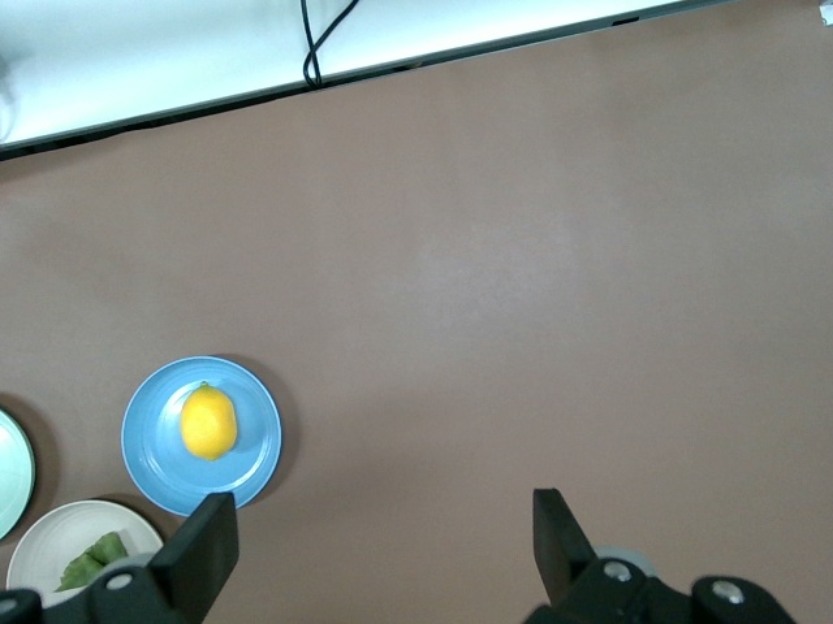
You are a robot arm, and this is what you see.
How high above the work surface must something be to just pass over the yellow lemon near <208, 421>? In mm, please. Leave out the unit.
67
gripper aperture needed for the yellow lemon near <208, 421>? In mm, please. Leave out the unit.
62
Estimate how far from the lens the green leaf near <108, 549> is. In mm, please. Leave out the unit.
620
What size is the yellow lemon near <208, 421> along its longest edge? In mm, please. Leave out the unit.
88
